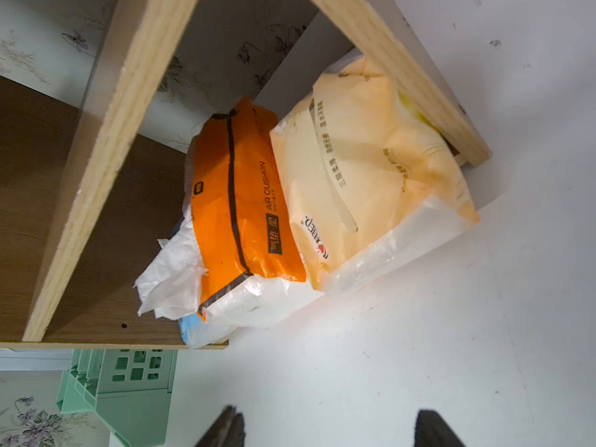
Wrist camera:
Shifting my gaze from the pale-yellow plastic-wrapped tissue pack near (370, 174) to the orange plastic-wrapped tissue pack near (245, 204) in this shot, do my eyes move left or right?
Left.
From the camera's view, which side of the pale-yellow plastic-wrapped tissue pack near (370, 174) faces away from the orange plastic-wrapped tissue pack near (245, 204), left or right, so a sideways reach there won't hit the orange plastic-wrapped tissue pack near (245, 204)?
Right.
